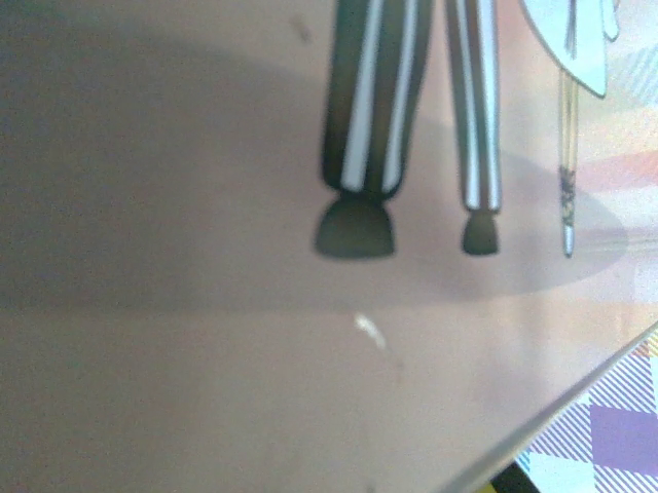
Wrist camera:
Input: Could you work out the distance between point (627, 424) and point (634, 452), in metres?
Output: 0.038
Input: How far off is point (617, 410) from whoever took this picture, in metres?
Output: 0.633
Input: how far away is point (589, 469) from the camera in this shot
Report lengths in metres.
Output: 0.613
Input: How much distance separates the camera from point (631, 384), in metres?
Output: 0.641
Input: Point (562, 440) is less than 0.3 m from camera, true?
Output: no
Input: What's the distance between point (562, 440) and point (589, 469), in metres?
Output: 0.049
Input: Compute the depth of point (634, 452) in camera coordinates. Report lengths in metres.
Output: 0.603
